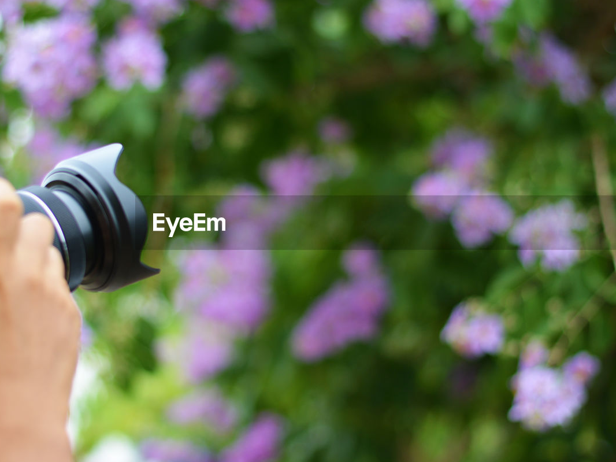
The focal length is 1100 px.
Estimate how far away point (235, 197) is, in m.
1.25
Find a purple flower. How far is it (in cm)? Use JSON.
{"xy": [344, 310], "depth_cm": 120.2}
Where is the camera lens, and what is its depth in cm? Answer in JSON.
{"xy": [93, 221], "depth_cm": 71.8}
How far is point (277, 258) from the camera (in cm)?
135.0
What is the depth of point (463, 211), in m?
1.01
